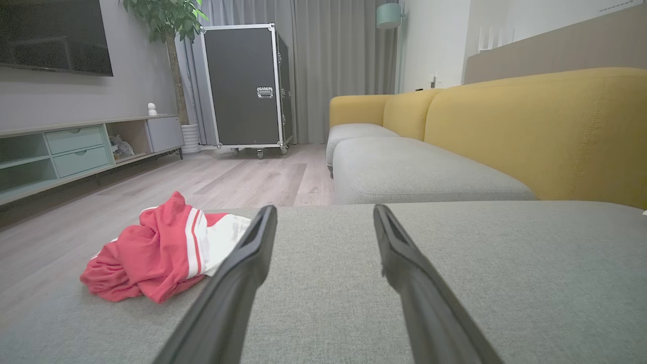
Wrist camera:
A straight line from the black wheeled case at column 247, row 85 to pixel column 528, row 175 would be 243 centimetres long.
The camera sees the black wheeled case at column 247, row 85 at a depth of 246 centimetres.
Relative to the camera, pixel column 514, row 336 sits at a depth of 21 centimetres.
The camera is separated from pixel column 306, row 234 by 38 centimetres.
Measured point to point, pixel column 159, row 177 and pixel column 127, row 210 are 71 centimetres apart.
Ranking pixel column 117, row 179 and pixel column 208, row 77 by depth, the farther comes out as pixel column 208, row 77.
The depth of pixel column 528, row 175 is 79 centimetres.
